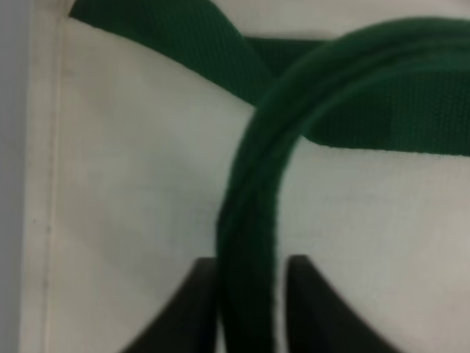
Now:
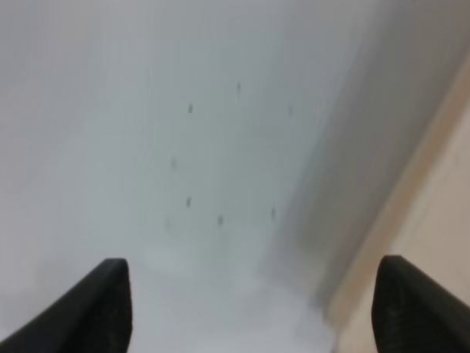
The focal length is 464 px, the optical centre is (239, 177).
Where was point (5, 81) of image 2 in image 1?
out of view
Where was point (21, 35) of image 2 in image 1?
out of view
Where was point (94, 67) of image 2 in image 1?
out of view
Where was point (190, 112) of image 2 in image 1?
out of view
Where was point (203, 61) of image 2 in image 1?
out of view
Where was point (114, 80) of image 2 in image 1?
out of view
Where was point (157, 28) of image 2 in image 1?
out of view
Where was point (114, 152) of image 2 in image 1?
out of view
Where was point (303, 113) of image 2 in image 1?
out of view
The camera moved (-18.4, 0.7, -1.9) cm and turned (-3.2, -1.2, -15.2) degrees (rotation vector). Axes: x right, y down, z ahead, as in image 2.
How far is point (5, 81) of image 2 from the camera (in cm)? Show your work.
Same point in image 1: out of view, so can't triangulate
Depth ~ 28.0 cm
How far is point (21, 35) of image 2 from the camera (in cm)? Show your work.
Same point in image 1: out of view, so can't triangulate
Depth ~ 27.6 cm
